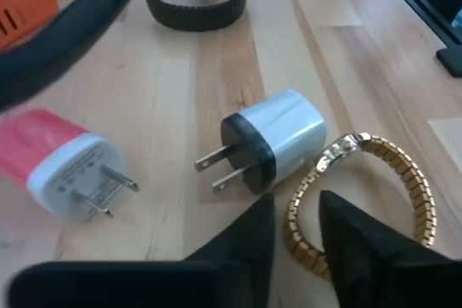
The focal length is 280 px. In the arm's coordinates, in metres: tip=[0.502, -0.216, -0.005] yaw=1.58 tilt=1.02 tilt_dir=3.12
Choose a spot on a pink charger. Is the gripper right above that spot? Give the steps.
Pink charger: at (58, 158)
Going straight down, the gripper lands at: (299, 205)
Gap right in the image ~ -0.077 m
Gap up in the image ~ 0.000 m
Image right, in the arm's axes = (cos(yaw), sin(yaw)) = (cos(1.58), sin(1.58)) = (-0.009, 1.000)
Image up, in the arm's axes = (-sin(yaw), cos(yaw)) = (-1.000, -0.009)
Move = gap right * image right + gap up * image up = -0.077 * (-0.009, 1.000) + 0.000 * (-1.000, -0.009) = (0.001, -0.077) m
Target = tip + move = (0.502, -0.216) + (0.001, -0.077) = (0.503, -0.293) m
Distance to move = sqrt(0.001**2 + (-0.077)**2) = 0.077 m
Lined up (within 0.02 m)? 0.077 >= 0.02, so no
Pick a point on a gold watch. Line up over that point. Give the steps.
Gold watch: at (373, 145)
Going straight down, the gripper lands at: (299, 205)
Gap right in the image ~ 0.027 m
Gap up in the image ~ 0.016 m
Image right, in the arm's axes = (cos(yaw), sin(yaw)) = (cos(1.58), sin(1.58)) = (-0.009, 1.000)
Image up, in the arm's axes = (-sin(yaw), cos(yaw)) = (-1.000, -0.009)
Move = gap right * image right + gap up * image up = 0.027 * (-0.009, 1.000) + 0.016 * (-1.000, -0.009) = (-0.016, 0.027) m
Target = tip + move = (0.502, -0.216) + (-0.016, 0.027) = (0.486, -0.189) m
Distance to move = sqrt((-0.016)**2 + 0.027**2) = 0.031 m
Lined up to begin with (within 0.02 m)? 0.031 >= 0.02, so no
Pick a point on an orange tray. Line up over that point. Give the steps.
Orange tray: at (24, 14)
Going straight down, the gripper lands at: (299, 205)
Gap right in the image ~ -0.161 m
Gap up in the image ~ 0.119 m
Image right, in the arm's axes = (cos(yaw), sin(yaw)) = (cos(1.58), sin(1.58)) = (-0.009, 1.000)
Image up, in the arm's axes = (-sin(yaw), cos(yaw)) = (-1.000, -0.009)
Move = gap right * image right + gap up * image up = -0.161 * (-0.009, 1.000) + 0.119 * (-1.000, -0.009) = (-0.118, -0.162) m
Target = tip + move = (0.502, -0.216) + (-0.118, -0.162) = (0.384, -0.378) m
Distance to move = sqrt((-0.118)**2 + (-0.162)**2) = 0.200 m
Lined up to begin with (within 0.02 m)? 0.200 >= 0.02, so no
